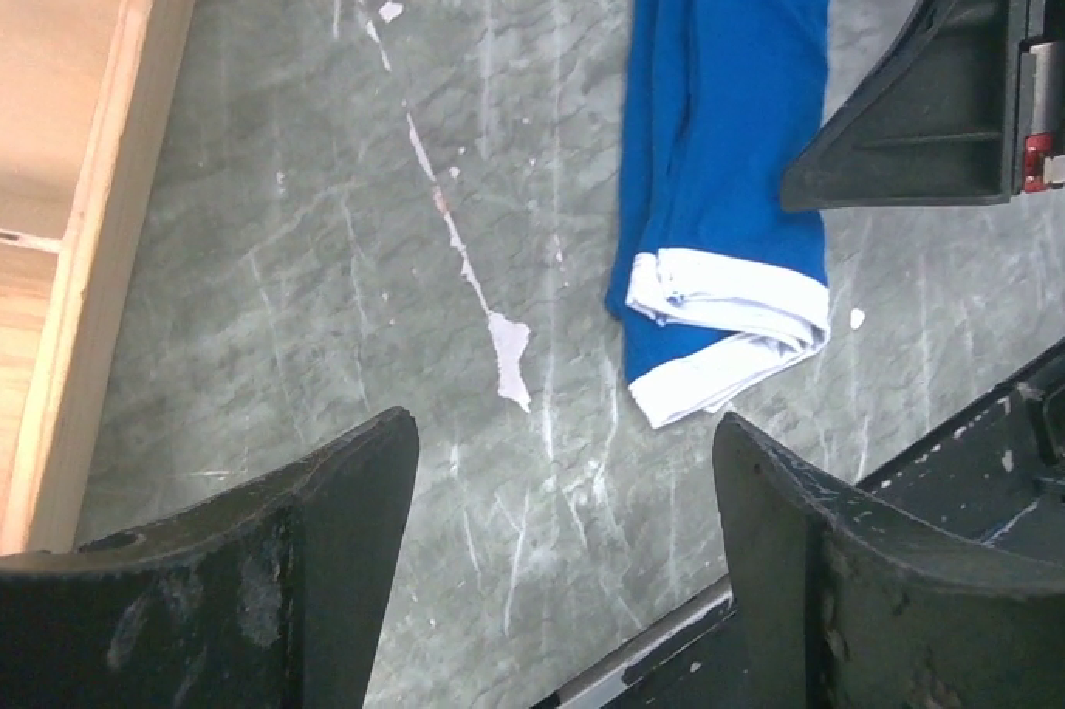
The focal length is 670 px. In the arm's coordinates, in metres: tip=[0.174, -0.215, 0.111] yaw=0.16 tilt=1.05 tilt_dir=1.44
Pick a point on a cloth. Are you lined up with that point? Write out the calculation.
Cloth: pixel (715, 297)
Spot straight below the gripper: (447, 412)
Error right in the picture ≈ 0.095 m
Error up in the picture ≈ 0.045 m
Picture right, in the arm's axes = (cos(yaw), sin(yaw)) = (cos(0.16), sin(0.16)) = (0.987, 0.159)
Picture up, in the arm's axes = (-sin(yaw), cos(yaw)) = (-0.159, 0.987)
Move = error right × picture right + error up × picture up = 0.095 × (0.987, 0.159) + 0.045 × (-0.159, 0.987) = (0.087, 0.060) m
Target = tip + move = (0.174, -0.215) + (0.087, 0.060) = (0.261, -0.155) m
Length of the move = √(0.087² + 0.060²) = 0.106 m
Lined up (within 0.02 m)? 0.106 ≥ 0.02, so no
